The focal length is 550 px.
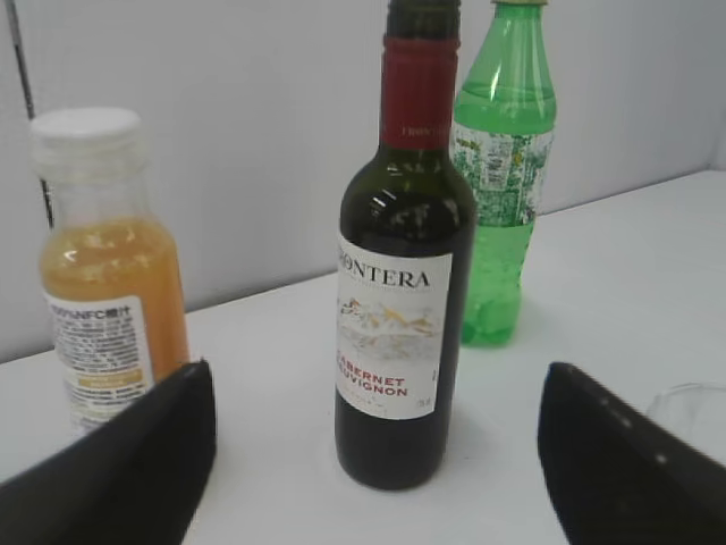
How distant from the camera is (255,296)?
0.417 metres

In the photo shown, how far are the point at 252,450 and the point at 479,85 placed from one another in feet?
0.765

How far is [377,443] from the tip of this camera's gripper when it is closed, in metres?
0.146

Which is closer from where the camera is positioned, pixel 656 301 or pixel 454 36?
pixel 454 36

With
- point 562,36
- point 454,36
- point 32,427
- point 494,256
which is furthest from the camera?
point 562,36

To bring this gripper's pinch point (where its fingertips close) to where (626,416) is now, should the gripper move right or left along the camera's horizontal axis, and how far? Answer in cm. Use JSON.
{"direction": "right", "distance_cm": 4.1}

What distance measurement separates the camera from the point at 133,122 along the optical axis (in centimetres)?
21.0

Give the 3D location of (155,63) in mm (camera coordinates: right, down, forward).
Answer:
(-130, -119, 346)

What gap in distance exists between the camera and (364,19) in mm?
406

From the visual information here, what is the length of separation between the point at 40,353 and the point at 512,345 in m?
0.299

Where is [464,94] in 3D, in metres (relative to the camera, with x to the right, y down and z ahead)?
(0.058, -0.095, 0.328)

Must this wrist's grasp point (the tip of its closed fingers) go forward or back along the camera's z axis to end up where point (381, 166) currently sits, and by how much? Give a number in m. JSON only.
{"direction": "forward", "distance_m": 0.101}

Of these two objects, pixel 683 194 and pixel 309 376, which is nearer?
pixel 309 376

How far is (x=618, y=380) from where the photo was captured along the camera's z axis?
351 millimetres

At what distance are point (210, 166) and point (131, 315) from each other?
0.188 meters

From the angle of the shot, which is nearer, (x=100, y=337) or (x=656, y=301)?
(x=100, y=337)

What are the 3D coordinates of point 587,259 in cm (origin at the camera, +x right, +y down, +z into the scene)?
(19.8, 0.3, 50.1)

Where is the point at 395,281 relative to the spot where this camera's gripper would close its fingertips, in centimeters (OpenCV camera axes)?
(1.0, -2.3, 10.3)

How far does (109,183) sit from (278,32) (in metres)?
0.214

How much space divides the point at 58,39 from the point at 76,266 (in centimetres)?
17.2

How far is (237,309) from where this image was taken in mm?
400

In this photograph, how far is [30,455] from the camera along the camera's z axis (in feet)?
0.866

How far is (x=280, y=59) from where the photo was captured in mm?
387

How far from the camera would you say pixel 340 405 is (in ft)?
0.874

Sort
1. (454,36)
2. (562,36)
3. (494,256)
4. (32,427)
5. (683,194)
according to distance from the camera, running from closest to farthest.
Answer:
(454,36) < (32,427) < (494,256) < (562,36) < (683,194)

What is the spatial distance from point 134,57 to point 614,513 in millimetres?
347

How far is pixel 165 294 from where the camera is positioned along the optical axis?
9.31 inches
